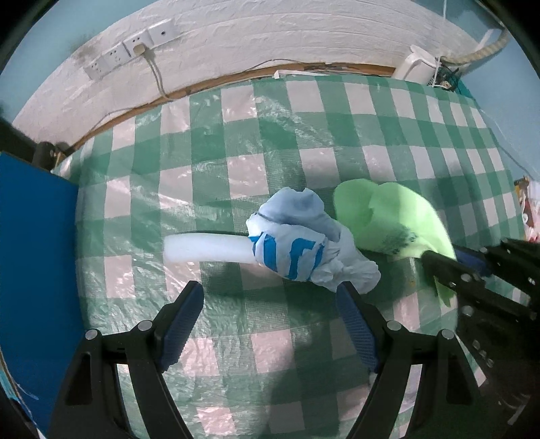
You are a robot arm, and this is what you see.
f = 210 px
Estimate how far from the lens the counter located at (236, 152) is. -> 6.3in.
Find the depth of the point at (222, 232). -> 6.0in.
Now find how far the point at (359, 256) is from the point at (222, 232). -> 3.9in.
